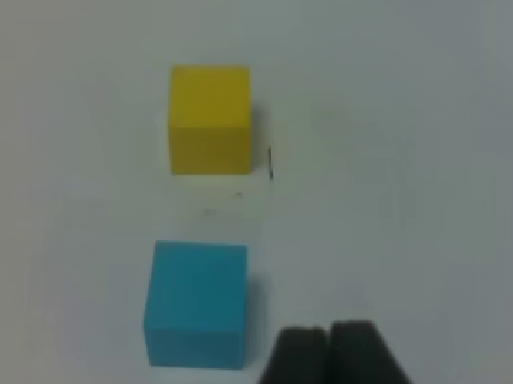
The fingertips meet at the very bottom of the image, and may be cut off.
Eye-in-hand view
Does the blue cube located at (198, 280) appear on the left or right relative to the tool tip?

left

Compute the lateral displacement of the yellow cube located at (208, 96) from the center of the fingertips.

4cm left

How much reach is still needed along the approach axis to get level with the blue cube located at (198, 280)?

approx. 21cm

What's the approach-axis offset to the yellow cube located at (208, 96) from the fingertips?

approx. 30cm

